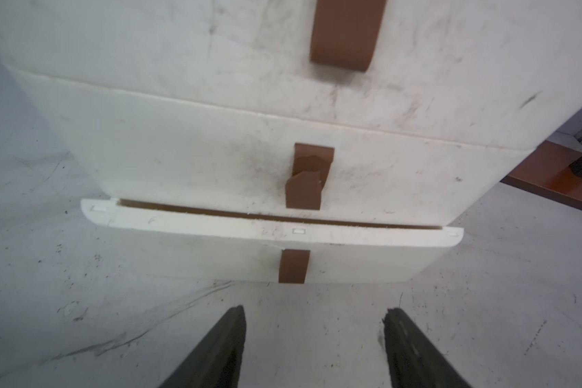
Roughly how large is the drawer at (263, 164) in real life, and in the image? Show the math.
True span ≈ 22.7 cm
Opposite edges: (58, 133), (477, 198)
Span in pixels = √((477 − 58)² + (198 − 133)²) = 424 px
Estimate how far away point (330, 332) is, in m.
0.194
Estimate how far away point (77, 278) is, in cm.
18.1
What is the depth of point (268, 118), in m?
0.100
